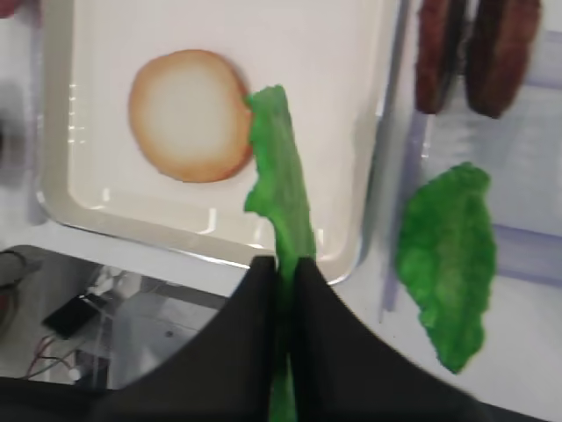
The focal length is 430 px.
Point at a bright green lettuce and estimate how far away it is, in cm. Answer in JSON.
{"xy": [445, 255], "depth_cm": 24.8}
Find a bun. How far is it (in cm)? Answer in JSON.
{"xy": [190, 116], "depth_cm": 31.1}
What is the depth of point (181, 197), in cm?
34.3
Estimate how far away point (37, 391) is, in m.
0.433
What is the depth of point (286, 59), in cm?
30.9
